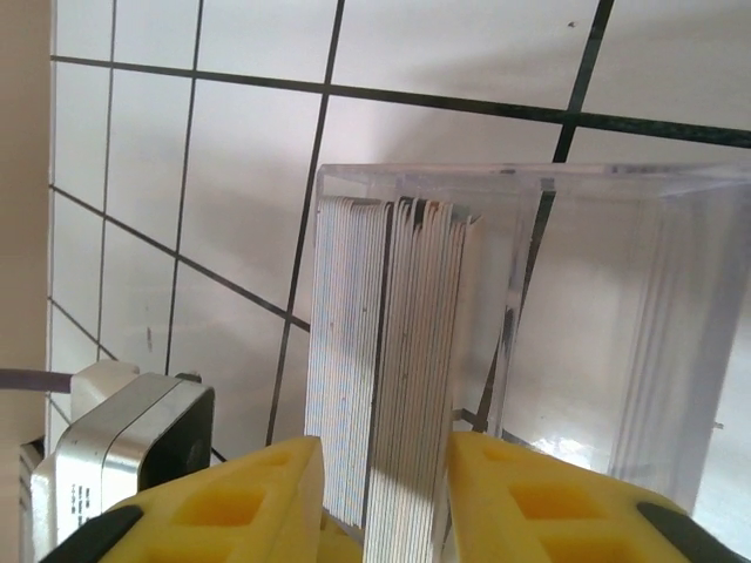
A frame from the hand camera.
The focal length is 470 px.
the dark strip at x=200, y=20 approach depth from the jaw tips ... 205 mm
left or right from the jaws to the dark strip at x=200, y=20 ... left
Vertical TCP aim correction toward the dark strip at x=200, y=20 (wrist cam) ... up
